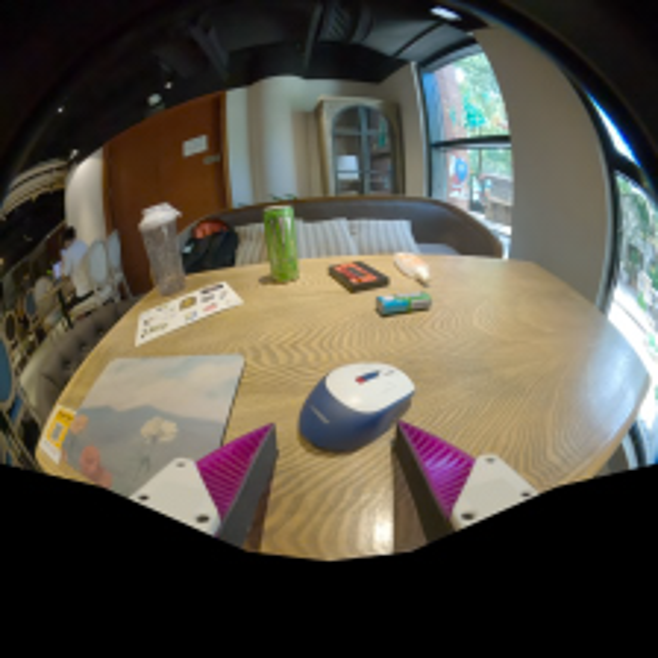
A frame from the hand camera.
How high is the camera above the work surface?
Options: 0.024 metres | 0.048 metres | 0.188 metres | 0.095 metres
0.188 metres
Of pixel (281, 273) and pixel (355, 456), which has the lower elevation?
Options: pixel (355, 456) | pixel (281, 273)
pixel (355, 456)
